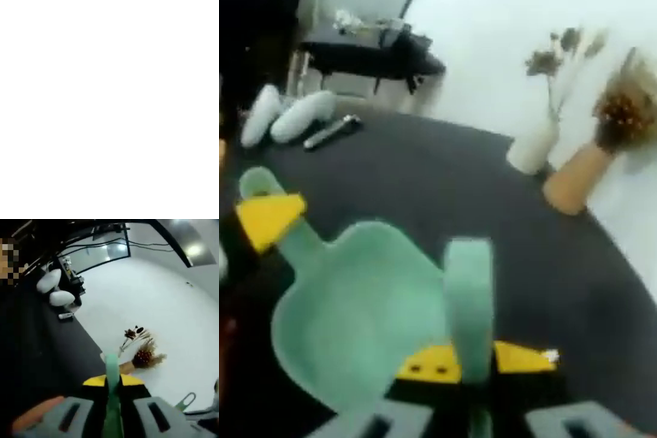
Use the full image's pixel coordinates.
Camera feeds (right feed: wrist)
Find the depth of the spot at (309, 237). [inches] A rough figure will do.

6 inches

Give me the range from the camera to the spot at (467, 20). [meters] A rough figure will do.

0.90 meters

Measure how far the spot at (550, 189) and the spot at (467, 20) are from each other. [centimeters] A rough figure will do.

98 centimeters

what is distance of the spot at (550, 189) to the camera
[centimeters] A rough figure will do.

44 centimeters

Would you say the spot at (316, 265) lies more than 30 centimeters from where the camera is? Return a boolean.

false

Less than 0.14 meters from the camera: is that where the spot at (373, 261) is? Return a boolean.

false

